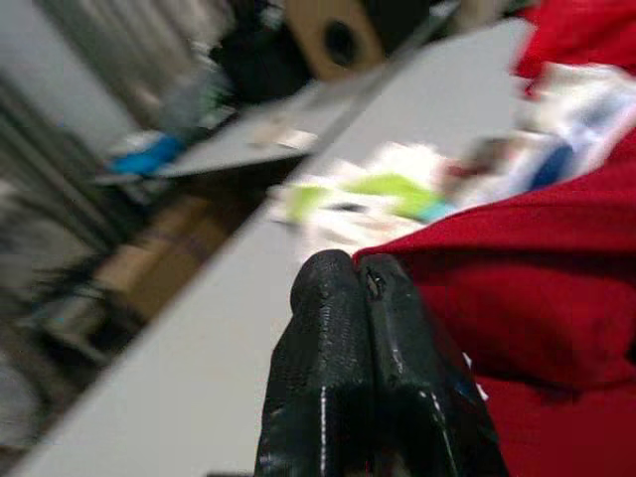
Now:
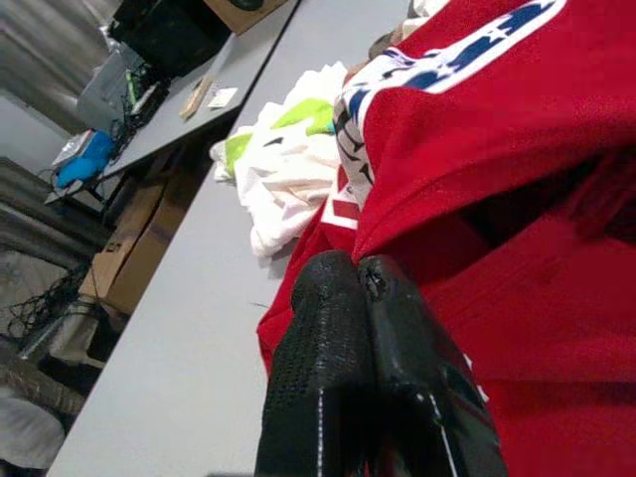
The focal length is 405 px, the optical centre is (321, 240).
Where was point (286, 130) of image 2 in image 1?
[362, 198]
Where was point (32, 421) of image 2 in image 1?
[11, 394]
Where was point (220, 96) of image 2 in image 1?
[292, 136]
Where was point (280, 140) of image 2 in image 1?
[355, 208]
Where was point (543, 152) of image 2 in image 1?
moved
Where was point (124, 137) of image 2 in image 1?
[188, 146]
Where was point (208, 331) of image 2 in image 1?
[227, 375]
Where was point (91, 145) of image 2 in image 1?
[158, 145]
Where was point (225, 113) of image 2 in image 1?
[295, 156]
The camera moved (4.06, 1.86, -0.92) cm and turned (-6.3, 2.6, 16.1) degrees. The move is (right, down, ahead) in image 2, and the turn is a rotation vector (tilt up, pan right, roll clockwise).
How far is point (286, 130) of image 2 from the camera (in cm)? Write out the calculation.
Same point in image 1: (362, 198)
Lens distortion: small
Without the rotation = (362, 198) rotated by (6.3, -2.6, -16.1) degrees = (325, 146)
Disparity in x = 325 - 286 = 39 px
Pixels from centre = 325 - 321 = 4 px
Depth = (focal length * move right - pixels from centre * move ahead) / disparity = (405 * 4.06 - 4 * (-0.92)) / 39 = (1644.3 - (-3.68)) / 39 = 1647.98 / 39 = 42.3 cm
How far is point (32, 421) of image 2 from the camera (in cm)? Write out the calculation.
Same point in image 1: (11, 394)
Lens distortion: small
Without the rotation = (11, 394) rotated by (6.3, -2.6, -16.1) degrees = (45, 430)
Disparity in x = 45 - 32 = 13 px
Pixels from centre = 45 - 321 = -276 px
Depth = (focal length * move right - pixels from centre * move ahead) / disparity = (405 * 4.06 - (-276) * (-0.92)) / 13 = (1644.3 - 253.92) / 13 = 1390.38 / 13 = 107.0 cm
